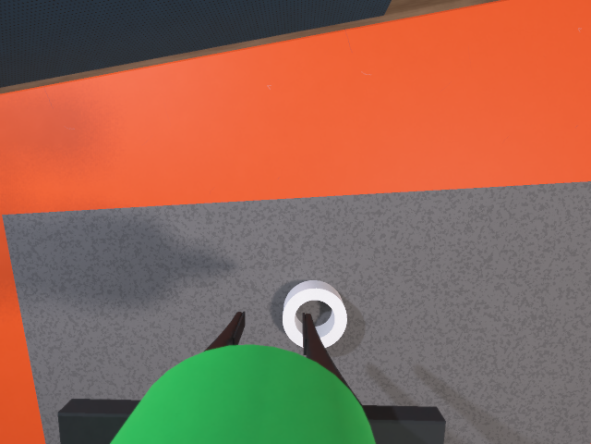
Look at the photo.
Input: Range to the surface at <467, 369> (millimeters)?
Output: Roughly 254 mm.
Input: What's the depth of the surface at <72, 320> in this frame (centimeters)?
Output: 25.1 cm.
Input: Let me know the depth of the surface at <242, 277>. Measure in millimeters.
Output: The surface at <242, 277> sits about 245 mm away.
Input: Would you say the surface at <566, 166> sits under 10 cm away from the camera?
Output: No.
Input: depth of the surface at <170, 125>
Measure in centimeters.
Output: I'd estimate 22.9 cm.
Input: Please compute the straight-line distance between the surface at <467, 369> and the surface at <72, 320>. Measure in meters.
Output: Straight line: 0.347 m.
